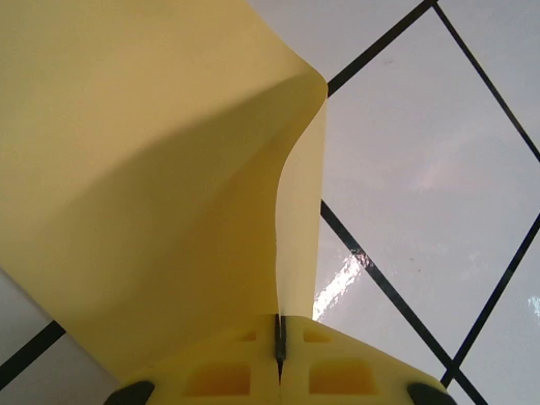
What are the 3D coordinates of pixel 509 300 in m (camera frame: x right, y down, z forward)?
(0.093, 0.038, 0.158)

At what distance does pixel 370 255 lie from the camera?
13.4 cm

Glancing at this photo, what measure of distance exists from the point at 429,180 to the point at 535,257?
2.45 inches

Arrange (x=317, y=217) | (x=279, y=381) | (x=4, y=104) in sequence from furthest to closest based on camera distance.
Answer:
1. (x=317, y=217)
2. (x=4, y=104)
3. (x=279, y=381)

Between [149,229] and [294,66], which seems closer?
[149,229]

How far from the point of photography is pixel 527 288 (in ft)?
0.534

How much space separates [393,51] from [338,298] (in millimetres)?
93

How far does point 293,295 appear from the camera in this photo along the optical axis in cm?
12.0

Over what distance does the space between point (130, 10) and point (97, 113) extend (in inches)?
1.22

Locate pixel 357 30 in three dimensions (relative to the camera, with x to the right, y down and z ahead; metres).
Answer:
(0.031, -0.062, 0.144)

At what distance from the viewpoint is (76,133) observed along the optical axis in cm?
10.3

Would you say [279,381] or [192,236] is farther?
[192,236]

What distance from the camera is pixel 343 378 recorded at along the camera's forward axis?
0.073 metres

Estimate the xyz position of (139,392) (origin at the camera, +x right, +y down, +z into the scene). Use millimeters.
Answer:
(-20, 29, 63)

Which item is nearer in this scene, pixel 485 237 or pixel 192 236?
pixel 192 236

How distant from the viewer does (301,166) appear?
0.418 ft

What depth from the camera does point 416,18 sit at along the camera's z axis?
0.158 meters

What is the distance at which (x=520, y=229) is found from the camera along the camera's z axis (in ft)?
0.545

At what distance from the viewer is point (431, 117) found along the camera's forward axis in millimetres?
154

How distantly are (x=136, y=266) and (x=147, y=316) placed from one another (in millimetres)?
13

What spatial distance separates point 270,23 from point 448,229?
0.096 m

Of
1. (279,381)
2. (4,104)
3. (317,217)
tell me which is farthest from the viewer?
(317,217)

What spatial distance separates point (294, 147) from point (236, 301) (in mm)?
50
